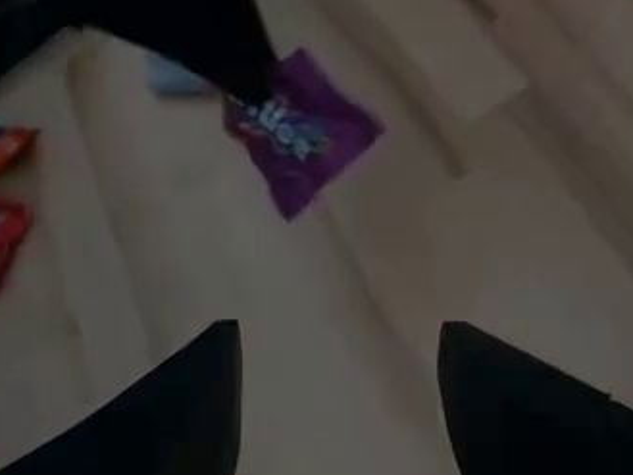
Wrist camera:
The depth of the spot at (85,345) is 40.3 centimeters.
distance from the spot at (237,222) to the spot at (468,283) is roughly 14.8 centimeters
Along the camera's viewing axis, the spot at (93,41) is 51.3 centimeters out.
In camera coordinates, the spot at (472,268) has a depth of 32.8 centimeters.
Comparing how far the spot at (237,222) and the spot at (632,47) are from the camera, the farther is the spot at (237,222).
